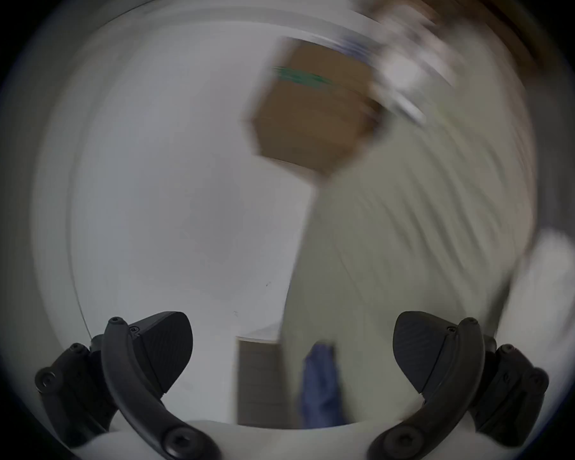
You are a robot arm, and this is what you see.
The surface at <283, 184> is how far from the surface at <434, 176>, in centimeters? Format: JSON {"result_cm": 108.9}
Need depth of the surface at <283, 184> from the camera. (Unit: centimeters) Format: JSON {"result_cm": 126.7}
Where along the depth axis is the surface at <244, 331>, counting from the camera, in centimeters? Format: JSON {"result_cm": 143.5}
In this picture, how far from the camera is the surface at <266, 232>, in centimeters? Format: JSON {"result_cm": 131.2}
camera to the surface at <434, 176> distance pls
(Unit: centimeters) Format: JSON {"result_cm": 24.4}
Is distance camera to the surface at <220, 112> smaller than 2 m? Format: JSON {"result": true}
